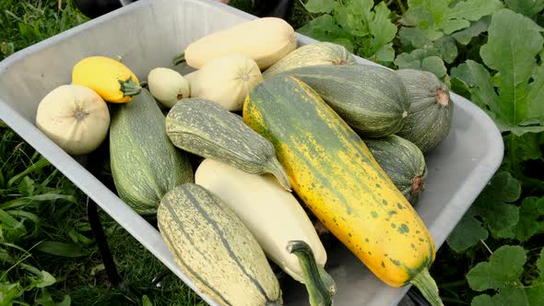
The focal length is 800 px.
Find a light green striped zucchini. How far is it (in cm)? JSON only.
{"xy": [221, 137], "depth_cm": 127.0}
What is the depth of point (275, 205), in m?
1.24
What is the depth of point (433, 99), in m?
1.44
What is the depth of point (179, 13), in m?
1.75
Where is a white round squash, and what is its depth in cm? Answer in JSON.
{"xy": [74, 118], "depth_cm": 139.2}
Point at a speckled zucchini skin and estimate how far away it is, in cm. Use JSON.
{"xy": [341, 180], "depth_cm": 123.1}
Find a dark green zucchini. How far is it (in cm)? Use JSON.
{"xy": [360, 95], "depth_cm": 135.6}
